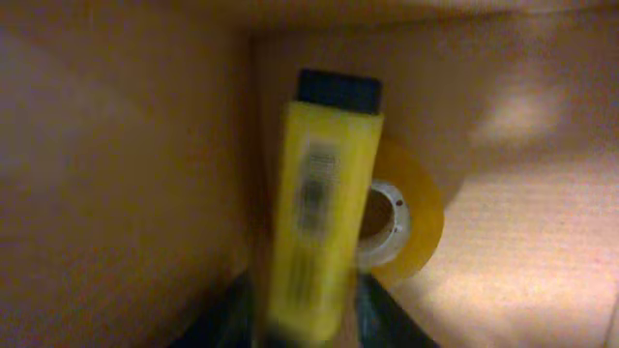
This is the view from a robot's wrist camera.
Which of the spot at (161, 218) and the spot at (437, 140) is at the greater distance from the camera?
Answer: the spot at (437, 140)
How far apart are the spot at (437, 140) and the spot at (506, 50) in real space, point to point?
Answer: roughly 3.4 cm
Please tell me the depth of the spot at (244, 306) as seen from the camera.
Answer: roughly 8.0 cm
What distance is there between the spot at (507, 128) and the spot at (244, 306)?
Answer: roughly 9.9 cm
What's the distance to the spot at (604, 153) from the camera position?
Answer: roughly 10.0 cm
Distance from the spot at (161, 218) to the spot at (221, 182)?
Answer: roughly 2.8 cm
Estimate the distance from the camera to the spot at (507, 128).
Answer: roughly 10.4 cm
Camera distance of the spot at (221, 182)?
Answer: roughly 10.0 cm
